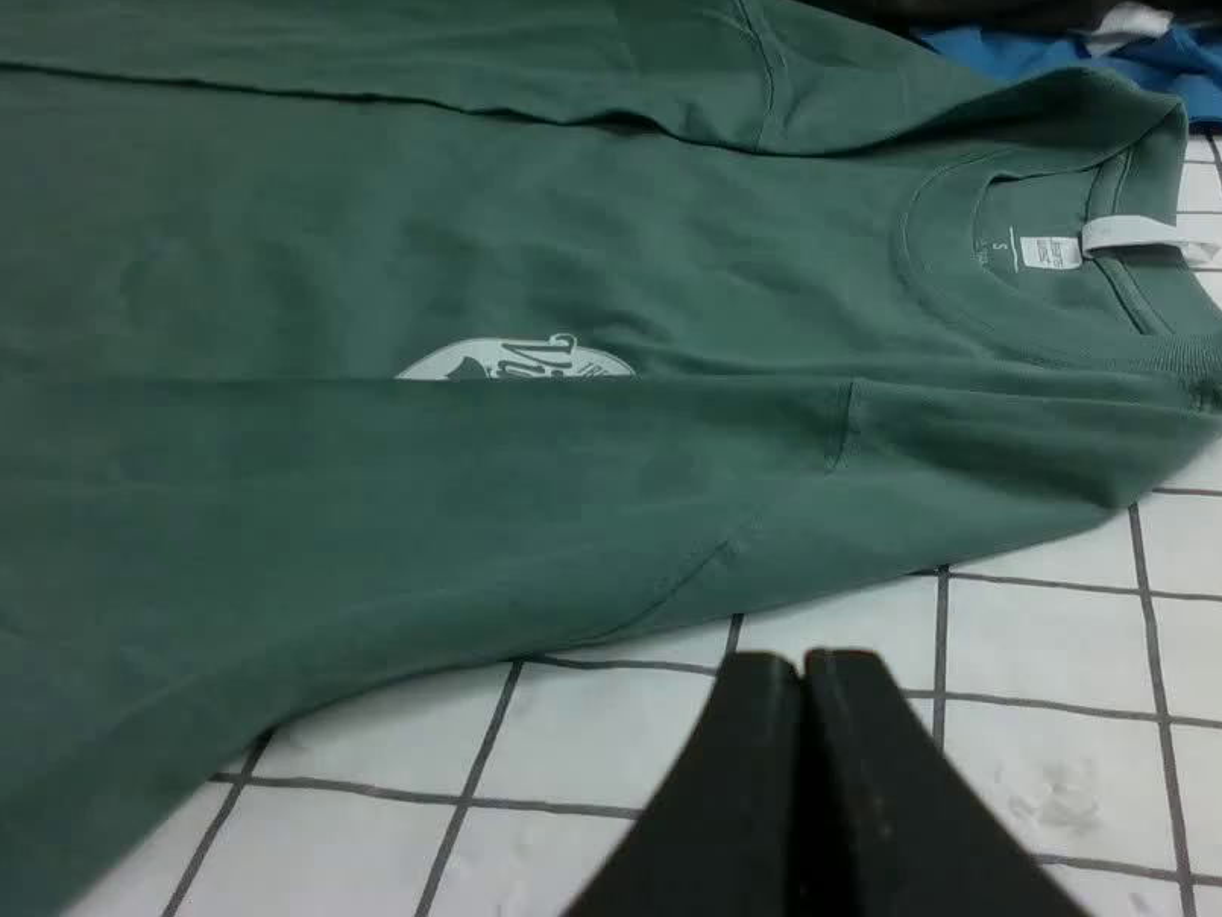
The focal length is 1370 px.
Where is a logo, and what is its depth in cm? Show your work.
Position in the image: (488, 357)
Edges: (417, 360), (610, 354)
Size in pixels = √((610 - 417)² + (360 - 354)²) = 193 px
Physical size ≈ 5.8 cm
Depth = focal length × physical size / size in pixels = 1370 × 5.8 / 193 = 41.2 cm
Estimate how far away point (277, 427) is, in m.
0.390
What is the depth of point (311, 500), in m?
0.362
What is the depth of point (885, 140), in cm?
54.6
